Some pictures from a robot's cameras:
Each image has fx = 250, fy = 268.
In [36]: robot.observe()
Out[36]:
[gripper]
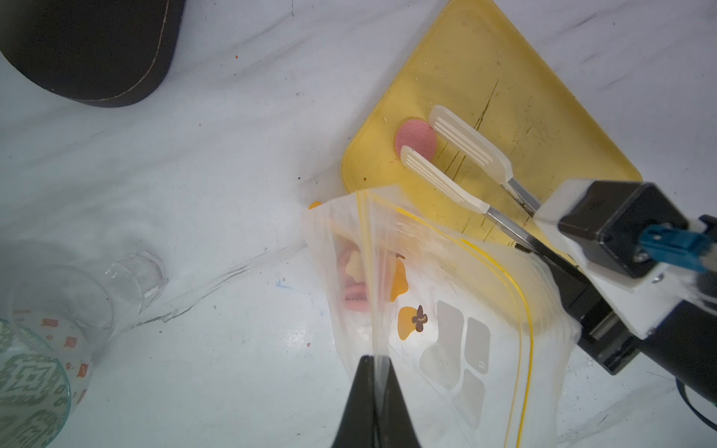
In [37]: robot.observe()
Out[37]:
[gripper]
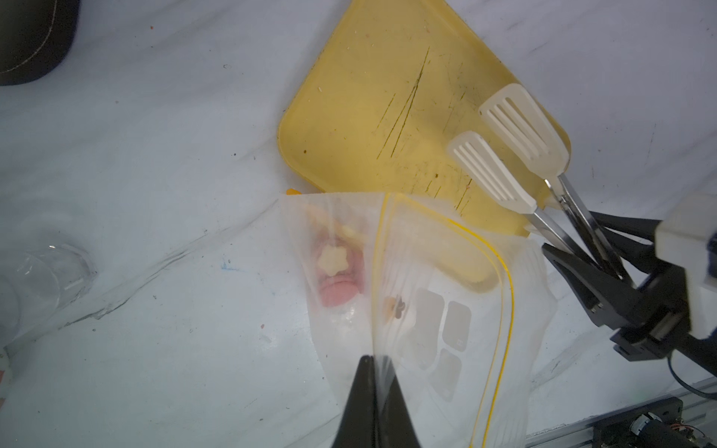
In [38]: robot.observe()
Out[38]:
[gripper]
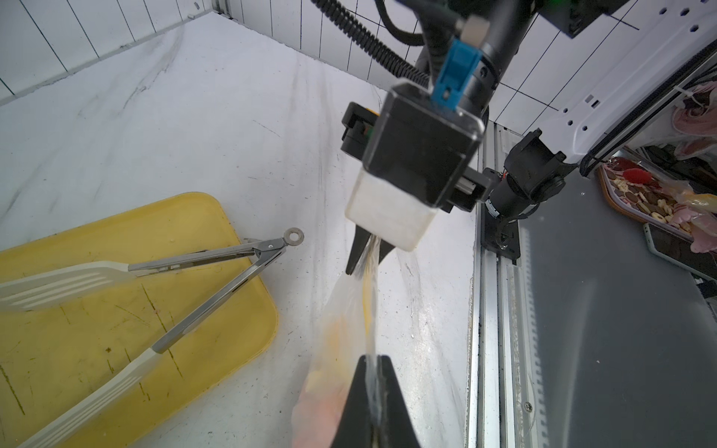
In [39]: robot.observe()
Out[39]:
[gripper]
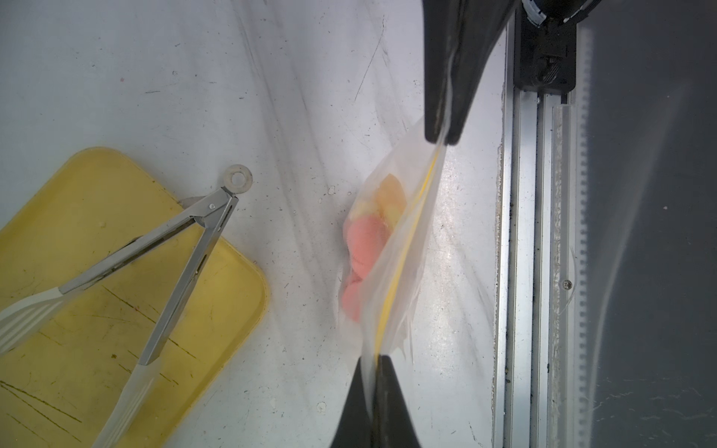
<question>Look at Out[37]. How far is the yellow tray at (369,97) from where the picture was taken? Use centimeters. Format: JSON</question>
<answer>{"result_cm": 25.8}</answer>
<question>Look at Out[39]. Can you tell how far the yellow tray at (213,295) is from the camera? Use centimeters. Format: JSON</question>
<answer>{"result_cm": 23.7}</answer>
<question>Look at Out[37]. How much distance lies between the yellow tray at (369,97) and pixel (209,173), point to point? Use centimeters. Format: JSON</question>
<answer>{"result_cm": 16.9}</answer>
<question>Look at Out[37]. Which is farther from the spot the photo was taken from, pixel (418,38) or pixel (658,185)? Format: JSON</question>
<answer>{"result": "pixel (658,185)"}</answer>
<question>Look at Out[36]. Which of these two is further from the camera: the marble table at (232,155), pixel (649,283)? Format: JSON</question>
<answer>{"result": "marble table at (232,155)"}</answer>
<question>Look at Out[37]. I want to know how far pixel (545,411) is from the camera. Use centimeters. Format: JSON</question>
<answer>{"result_cm": 38.9}</answer>
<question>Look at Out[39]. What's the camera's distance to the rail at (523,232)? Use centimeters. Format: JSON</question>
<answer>{"result_cm": 27.5}</answer>
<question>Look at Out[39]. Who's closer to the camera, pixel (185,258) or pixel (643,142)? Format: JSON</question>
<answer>{"result": "pixel (185,258)"}</answer>
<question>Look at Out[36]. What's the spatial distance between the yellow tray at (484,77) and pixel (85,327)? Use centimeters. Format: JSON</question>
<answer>{"result_cm": 44.3}</answer>
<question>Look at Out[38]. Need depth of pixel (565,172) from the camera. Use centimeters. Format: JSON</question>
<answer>{"result_cm": 35.6}</answer>
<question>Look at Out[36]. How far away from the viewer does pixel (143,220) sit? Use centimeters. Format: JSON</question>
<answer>{"result_cm": 22.9}</answer>
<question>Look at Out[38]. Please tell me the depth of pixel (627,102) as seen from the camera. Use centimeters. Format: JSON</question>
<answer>{"result_cm": 29.1}</answer>
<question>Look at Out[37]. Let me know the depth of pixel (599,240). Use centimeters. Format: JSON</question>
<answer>{"result_cm": 22.1}</answer>
